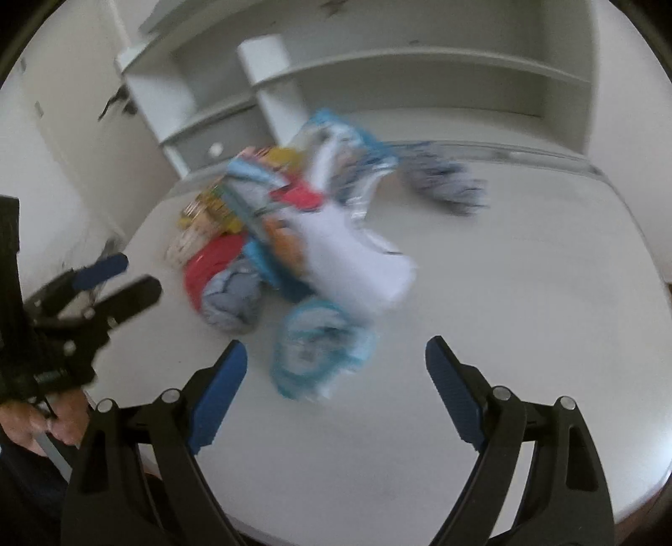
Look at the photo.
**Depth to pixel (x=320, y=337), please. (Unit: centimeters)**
Its depth is about 13.6 cm.

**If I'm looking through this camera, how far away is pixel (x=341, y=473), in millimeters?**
Roughly 114 mm.

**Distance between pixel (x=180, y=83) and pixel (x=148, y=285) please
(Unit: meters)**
Close to 0.554 m.

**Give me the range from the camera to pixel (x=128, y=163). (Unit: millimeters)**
Pixel (x=128, y=163) sits about 718 mm away.

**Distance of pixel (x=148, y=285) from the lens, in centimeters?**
Looks like 11.5 cm.

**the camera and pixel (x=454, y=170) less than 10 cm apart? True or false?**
False

